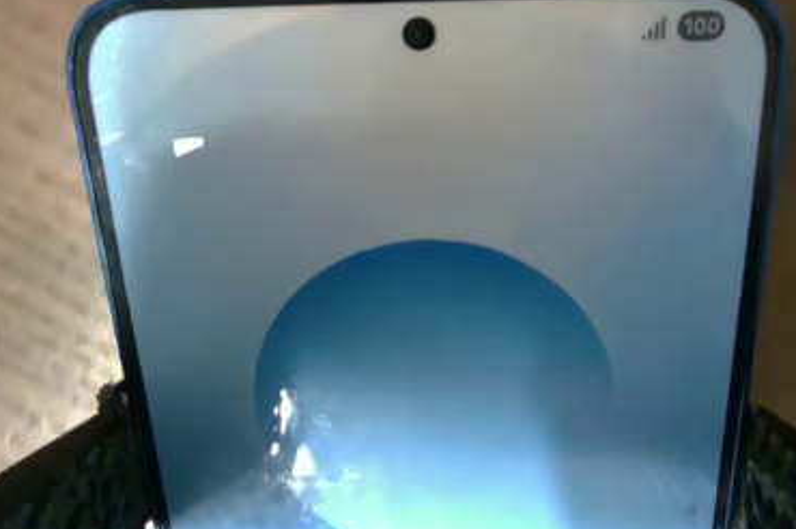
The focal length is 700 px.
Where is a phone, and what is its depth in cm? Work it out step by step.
Pixel: (431, 173)
Edges: (109, 283), (761, 280)
Apparent size = sqrt((761 - 109)**2 + (283 - 280)**2) = 652 px
Physical size ~ 8.0 cm
Distance from the camera = focal length * physical size / apparent size = 700 * 8.0 / 652 = 8.6 cm
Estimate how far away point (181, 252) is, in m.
0.084
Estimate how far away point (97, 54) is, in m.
0.078
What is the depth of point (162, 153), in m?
0.080
